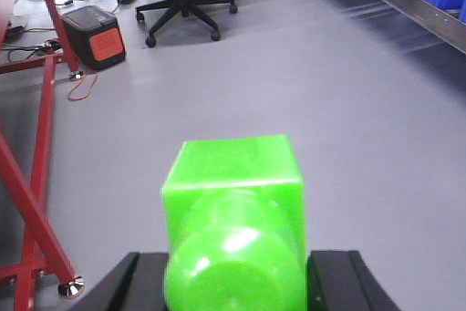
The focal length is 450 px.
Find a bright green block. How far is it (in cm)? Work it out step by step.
Position in the image: (237, 286)
Edge pixels: (168, 265), (305, 263)
Size in pixels = √((305 − 168)² + (265 − 263)²) = 137 px
Actual size ≈ 2.8 cm
Depth = focal length × actual size / size in pixels = 450 × 2.8 / 137 = 9.2 cm
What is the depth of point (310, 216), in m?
1.561
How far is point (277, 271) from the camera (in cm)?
8.7
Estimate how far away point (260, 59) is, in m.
2.385
